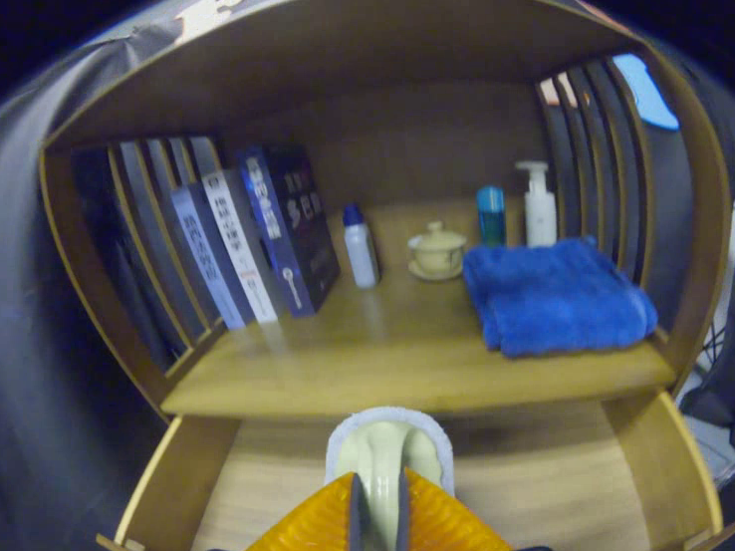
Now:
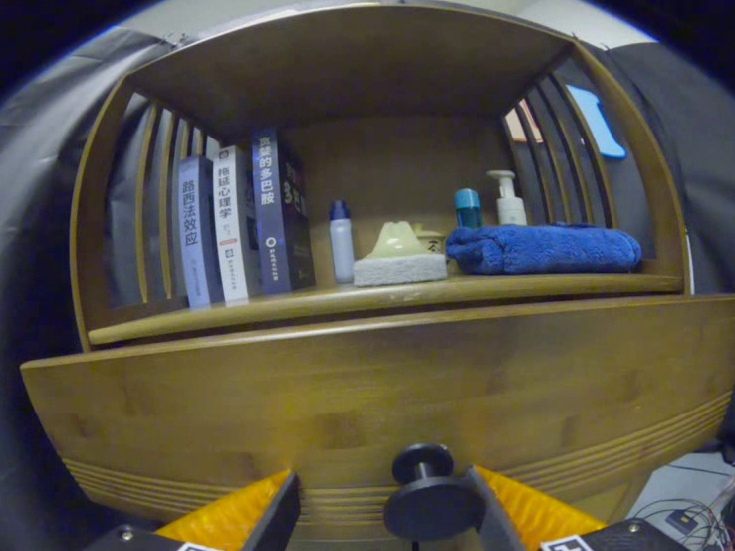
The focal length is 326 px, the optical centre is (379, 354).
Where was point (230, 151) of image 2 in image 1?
[219, 178]
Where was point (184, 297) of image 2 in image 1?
[221, 323]
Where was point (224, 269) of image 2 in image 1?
[251, 298]
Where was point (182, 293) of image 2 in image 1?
[218, 320]
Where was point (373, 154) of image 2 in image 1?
[385, 133]
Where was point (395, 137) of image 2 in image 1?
[408, 110]
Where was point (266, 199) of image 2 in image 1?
[272, 232]
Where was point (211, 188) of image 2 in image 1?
[214, 221]
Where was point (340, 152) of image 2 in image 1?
[346, 133]
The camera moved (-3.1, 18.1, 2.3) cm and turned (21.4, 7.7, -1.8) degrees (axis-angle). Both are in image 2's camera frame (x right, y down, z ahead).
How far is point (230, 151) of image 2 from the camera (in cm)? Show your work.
Match in image 1: (219, 178)
Lens distortion: too large to triangulate
Depth by eye ≈ 31.8 cm
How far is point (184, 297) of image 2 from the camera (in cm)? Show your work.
Match in image 1: (221, 323)
Lens distortion: too large to triangulate
Depth by eye ≈ 36.7 cm
